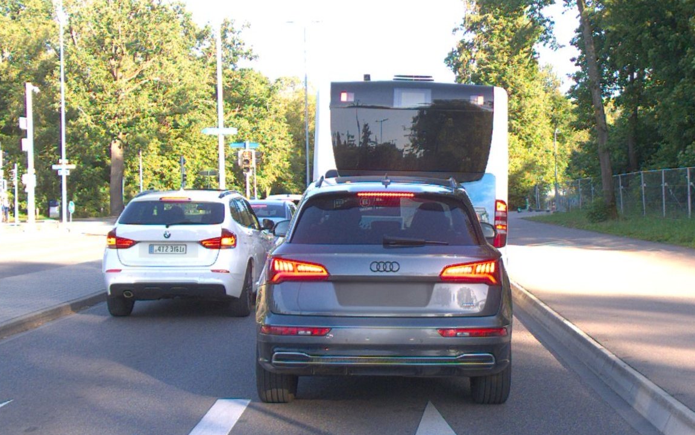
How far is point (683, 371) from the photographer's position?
7.47 meters

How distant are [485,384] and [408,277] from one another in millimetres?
1067

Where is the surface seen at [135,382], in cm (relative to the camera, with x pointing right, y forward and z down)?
(-173, 817, 129)

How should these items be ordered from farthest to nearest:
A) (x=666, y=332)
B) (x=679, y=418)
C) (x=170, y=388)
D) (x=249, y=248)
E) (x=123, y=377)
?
1. (x=249, y=248)
2. (x=666, y=332)
3. (x=123, y=377)
4. (x=170, y=388)
5. (x=679, y=418)

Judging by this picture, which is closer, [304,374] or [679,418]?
[679,418]

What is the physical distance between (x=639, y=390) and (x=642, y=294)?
573cm

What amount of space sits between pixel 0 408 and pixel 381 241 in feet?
9.97

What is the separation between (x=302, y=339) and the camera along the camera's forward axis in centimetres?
658

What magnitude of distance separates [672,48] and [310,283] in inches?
1359

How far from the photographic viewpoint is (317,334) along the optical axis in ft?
21.4

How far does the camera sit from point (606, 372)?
8.32 meters

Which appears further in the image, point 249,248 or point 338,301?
point 249,248

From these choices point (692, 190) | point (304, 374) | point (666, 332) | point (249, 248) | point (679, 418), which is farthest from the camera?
point (692, 190)

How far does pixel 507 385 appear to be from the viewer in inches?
274

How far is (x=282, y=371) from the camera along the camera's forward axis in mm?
6802

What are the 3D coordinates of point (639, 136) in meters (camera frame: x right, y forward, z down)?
(15.88, 51.94, -4.18)

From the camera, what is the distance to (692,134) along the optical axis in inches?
1461

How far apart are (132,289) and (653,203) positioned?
1205 inches

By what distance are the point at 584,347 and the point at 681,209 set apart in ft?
89.0

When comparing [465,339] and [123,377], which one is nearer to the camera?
[465,339]

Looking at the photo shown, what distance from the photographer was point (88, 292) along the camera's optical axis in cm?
1448

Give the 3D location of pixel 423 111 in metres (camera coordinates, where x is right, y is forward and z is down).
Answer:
(0.96, 12.27, -1.27)

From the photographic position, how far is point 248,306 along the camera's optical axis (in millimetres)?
12267
